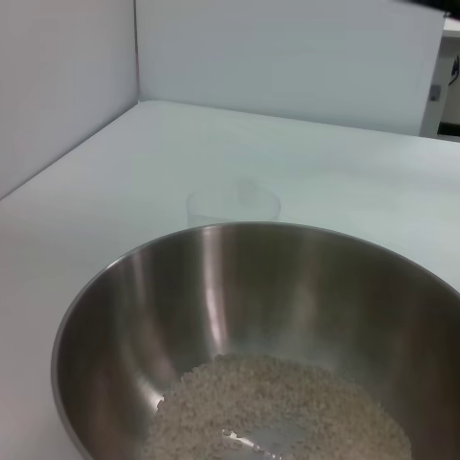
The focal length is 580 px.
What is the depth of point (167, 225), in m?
0.557
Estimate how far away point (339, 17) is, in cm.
72.4
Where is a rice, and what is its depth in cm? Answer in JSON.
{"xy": [277, 407], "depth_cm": 36.4}
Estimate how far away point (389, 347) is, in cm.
36.0
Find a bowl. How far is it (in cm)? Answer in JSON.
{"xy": [301, 288], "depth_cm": 39.6}
